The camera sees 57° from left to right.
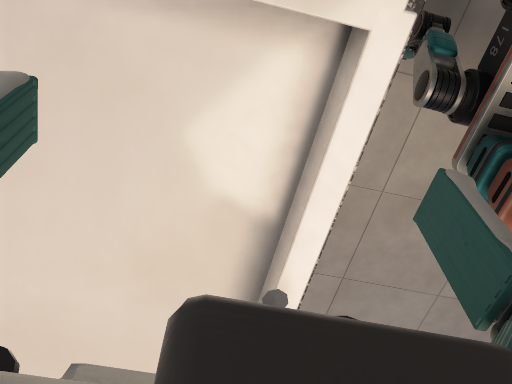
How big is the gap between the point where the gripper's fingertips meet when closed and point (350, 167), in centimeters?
24.1

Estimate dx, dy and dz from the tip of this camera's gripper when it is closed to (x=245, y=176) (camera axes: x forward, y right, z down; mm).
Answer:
(286, -5, -1)

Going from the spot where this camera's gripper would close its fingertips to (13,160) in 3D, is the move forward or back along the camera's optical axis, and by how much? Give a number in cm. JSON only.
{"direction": "back", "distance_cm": 2.3}

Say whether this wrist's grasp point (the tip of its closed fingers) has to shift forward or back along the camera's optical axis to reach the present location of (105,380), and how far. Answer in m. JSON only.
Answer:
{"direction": "back", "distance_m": 0.115}

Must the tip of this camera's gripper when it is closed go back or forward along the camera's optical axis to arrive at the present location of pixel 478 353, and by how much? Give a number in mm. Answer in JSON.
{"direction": "back", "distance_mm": 134}

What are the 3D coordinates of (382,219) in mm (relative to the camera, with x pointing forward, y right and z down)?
(1656, 447, 97)

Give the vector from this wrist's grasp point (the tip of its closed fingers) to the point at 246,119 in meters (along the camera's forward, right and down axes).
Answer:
(0.255, -0.004, -0.052)

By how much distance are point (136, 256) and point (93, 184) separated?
0.096m

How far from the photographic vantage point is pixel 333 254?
5.696ft

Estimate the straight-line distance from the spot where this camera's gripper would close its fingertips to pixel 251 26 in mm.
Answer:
244

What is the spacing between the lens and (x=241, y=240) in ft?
1.639

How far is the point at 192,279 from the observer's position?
52.8 centimetres

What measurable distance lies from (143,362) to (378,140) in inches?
43.62

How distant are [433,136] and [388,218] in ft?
1.086

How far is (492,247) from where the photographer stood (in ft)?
0.453

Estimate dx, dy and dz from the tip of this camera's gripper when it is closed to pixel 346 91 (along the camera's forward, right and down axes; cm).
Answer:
(19.2, 7.5, -6.4)

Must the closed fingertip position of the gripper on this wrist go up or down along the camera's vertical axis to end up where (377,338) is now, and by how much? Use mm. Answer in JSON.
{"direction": "down", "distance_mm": 26}

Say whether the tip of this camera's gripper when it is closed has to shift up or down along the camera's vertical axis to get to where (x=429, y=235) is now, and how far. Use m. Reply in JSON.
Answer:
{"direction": "down", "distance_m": 0.030}

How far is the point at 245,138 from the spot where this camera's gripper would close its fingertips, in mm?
267

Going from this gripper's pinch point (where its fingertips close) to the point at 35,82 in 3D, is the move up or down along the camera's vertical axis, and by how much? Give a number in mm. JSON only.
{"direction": "up", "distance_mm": 22}
